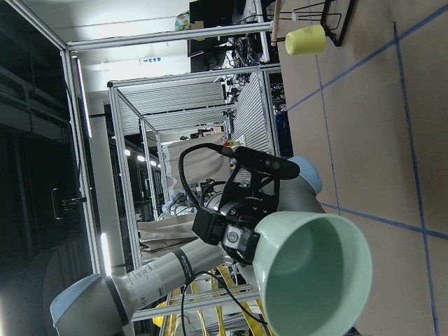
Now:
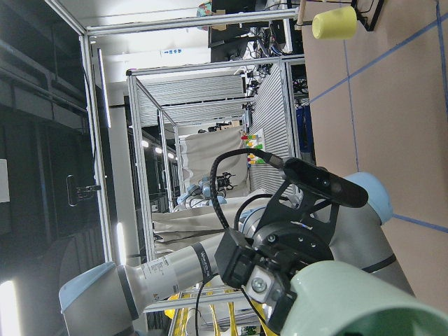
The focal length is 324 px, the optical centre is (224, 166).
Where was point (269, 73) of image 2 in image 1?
[248, 81]
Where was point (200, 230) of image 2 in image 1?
[186, 237]
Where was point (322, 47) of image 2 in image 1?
[296, 62]
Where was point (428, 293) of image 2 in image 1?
[399, 287]
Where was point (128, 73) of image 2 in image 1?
[109, 85]
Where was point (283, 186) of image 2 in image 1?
moved
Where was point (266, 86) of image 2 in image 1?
[245, 94]
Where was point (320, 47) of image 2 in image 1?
[294, 59]
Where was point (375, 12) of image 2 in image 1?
[342, 29]
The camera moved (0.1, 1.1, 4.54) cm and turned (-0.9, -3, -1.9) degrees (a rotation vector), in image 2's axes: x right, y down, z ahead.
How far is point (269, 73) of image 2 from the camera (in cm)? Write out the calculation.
Match in image 1: (248, 81)
Lens distortion: small
Corrected for the turn = (248, 81) rotated by (0.9, 3, 1.9) degrees = (268, 76)
Disparity in y = 76 - 73 = 3 px, too small to triangulate
Depth by eye ~ 230.0 cm
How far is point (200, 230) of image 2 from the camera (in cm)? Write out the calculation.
Match in image 1: (186, 237)
Lens distortion: small
Corrected for the turn = (186, 237) rotated by (0.9, 3, 1.9) degrees = (201, 230)
Disparity in x = 201 - 200 = 1 px, too small to triangulate
Depth by eye ~ 193.7 cm
